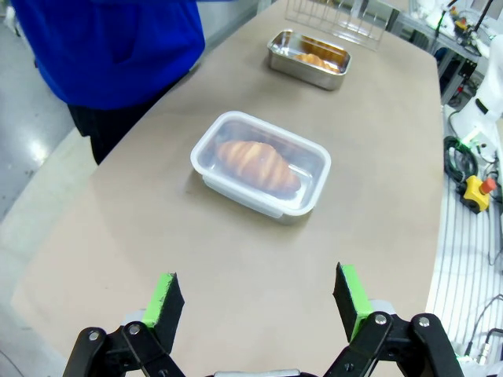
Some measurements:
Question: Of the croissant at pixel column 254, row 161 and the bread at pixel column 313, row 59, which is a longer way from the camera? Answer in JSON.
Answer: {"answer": "bread"}

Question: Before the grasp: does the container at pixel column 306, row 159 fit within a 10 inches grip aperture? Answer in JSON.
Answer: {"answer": true}

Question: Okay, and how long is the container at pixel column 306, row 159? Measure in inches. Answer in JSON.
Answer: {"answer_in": 7.6}

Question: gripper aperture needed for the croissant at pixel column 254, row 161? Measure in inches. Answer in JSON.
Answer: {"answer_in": 2.7}

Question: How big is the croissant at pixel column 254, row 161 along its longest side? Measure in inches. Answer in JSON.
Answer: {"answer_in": 5.6}

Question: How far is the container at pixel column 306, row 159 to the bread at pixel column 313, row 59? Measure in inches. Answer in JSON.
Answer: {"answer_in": 11.4}

